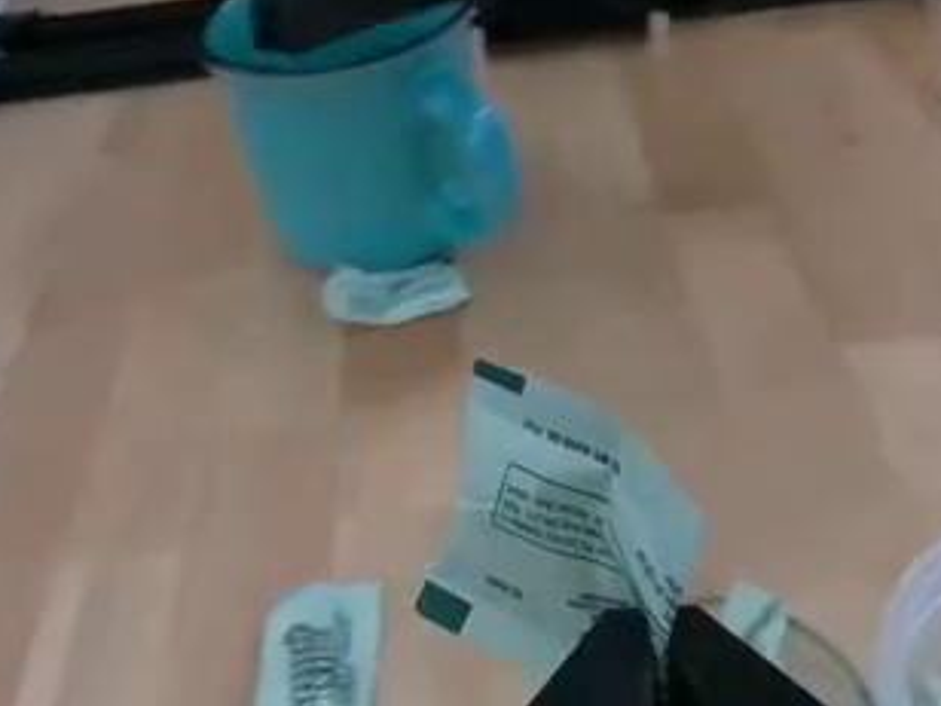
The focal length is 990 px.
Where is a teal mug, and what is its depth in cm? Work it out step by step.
Location: (371, 123)
Edges: (248, 154), (475, 82)
Span in pixels = √((475 - 248)² + (154 - 82)²) = 238 px
True span ≈ 9.5 cm
Distance from the camera = focal length × true span / span in pixels = 990 × 9.5 / 238 = 39.5 cm
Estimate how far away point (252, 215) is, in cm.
46.6
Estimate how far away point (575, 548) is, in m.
0.112
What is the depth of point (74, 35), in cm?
58.7
